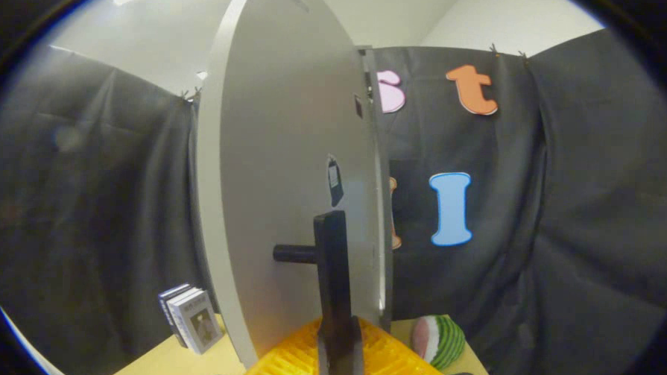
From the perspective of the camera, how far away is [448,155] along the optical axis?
84.6 cm

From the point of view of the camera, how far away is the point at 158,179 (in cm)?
89.7

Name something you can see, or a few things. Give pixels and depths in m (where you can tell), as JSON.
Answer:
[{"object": "short black post", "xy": [295, 253]}, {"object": "watermelon-slice toy", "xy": [440, 341], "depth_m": 0.508}, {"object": "shoe cabinet door", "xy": [278, 190]}]

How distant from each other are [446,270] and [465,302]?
0.21 meters

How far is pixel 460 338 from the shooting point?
1.744 feet

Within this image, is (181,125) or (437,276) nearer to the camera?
(437,276)

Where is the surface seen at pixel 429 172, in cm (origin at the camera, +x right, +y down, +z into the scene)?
(35.5, -7.2, 86.2)

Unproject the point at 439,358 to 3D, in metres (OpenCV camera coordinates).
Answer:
(0.293, 0.529, 0.462)

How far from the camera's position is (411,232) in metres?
0.88

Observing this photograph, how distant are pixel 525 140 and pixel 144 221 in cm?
157.5

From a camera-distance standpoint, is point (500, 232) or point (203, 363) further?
point (500, 232)

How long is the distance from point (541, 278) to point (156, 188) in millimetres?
1685

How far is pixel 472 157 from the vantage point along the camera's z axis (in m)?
0.82

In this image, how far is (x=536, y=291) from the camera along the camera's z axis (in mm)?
653

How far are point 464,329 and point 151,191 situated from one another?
5.132 feet

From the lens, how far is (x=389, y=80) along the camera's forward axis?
898mm

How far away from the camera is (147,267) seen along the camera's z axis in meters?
0.73
